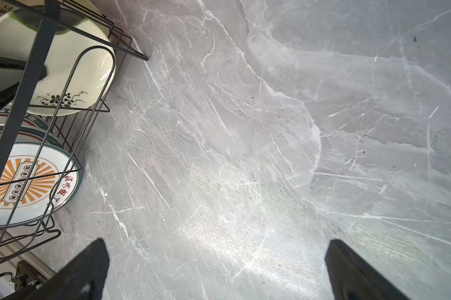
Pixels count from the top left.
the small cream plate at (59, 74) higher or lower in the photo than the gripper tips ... higher
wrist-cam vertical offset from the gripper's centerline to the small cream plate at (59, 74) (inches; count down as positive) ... -0.3
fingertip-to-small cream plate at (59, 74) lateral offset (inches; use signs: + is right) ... -9.3
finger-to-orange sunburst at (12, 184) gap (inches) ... 17.4
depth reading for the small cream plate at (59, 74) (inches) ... 12.7
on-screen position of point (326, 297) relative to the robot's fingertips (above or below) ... below
